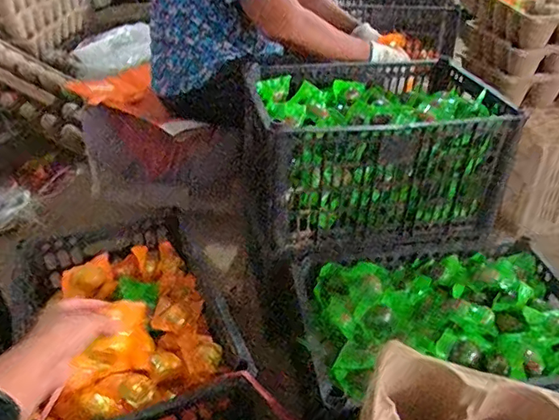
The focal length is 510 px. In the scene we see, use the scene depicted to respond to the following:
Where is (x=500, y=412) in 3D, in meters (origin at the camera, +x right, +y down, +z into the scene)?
(0.232, 0.212, 0.538)

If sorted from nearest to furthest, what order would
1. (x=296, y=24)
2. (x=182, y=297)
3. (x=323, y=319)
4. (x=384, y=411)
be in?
(x=384, y=411) → (x=323, y=319) → (x=182, y=297) → (x=296, y=24)

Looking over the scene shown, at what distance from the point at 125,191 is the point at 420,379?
100.9 cm

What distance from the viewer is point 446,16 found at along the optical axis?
4.903 feet

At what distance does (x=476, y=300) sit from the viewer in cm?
83.1

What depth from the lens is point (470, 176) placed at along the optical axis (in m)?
0.90

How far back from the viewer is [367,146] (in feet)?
2.70

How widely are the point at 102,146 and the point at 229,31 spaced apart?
45.3cm

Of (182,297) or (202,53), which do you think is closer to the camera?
(182,297)

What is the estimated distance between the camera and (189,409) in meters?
0.67

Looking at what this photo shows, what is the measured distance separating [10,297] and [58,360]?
1.618 feet

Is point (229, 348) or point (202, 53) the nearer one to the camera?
point (229, 348)

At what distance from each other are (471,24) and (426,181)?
2.554 ft

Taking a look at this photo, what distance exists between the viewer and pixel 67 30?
184.8cm

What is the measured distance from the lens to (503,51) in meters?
1.31

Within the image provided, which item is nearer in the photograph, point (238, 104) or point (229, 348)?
point (229, 348)

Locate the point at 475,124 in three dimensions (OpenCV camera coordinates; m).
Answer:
(0.318, -0.139, 0.835)

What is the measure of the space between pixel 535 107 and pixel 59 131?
4.403 feet

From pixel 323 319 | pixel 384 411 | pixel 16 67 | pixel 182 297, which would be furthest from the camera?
pixel 16 67

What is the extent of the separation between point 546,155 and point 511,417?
0.86 meters

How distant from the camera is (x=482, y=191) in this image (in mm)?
917

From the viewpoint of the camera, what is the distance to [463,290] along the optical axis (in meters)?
0.84

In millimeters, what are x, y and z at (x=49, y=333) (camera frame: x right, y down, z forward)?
(-205, 110, 459)
